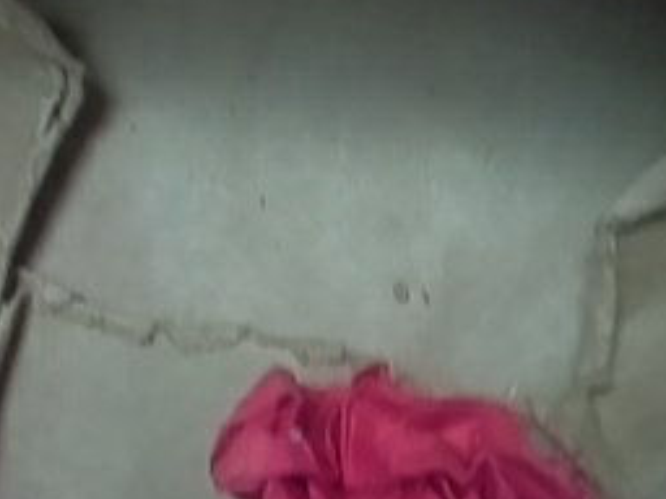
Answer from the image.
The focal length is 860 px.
> How far from the surface at 89,71 is the surface at 295,201? Round it.
About 5 cm apart.
> How far from the surface at 219,313 is the surface at 552,409? Round it.
About 6 cm apart.
> How far from the surface at 235,479 is the surface at 602,284? Round it.
About 7 cm apart.
> Quick one: depth of the surface at 235,479? Round it.
Around 12 cm.
> depth check: the surface at 602,284 vs the surface at 89,71, which is farther
The surface at 89,71 is further.
